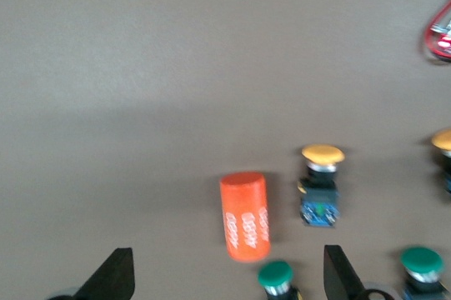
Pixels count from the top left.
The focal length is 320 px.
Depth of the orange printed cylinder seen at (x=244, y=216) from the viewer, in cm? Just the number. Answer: 32
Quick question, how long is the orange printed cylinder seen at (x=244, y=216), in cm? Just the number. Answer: 9
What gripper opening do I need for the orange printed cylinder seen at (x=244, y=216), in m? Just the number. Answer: 0.05
